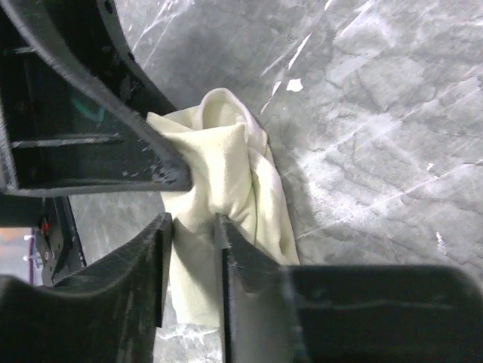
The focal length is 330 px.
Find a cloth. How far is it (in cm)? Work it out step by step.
Position in the image: (213, 131)
Endpoints: (173, 216), (283, 193)
Apparent span = sqrt((283 - 173)**2 + (216 - 193)**2) = 112 px
Physical span ~ 5.0 cm
Distance = focal length * physical span / apparent span = 330 * 5.0 / 112 = 14.7 cm
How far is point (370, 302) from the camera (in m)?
0.033
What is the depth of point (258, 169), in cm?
14.6
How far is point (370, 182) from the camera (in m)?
0.120
